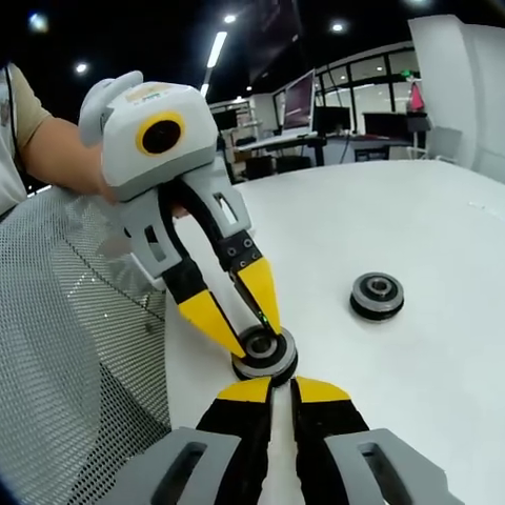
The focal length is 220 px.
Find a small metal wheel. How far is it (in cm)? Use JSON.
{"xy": [271, 352], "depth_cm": 12.7}
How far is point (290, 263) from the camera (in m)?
0.235
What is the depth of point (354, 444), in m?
0.050
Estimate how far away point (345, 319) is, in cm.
16.5
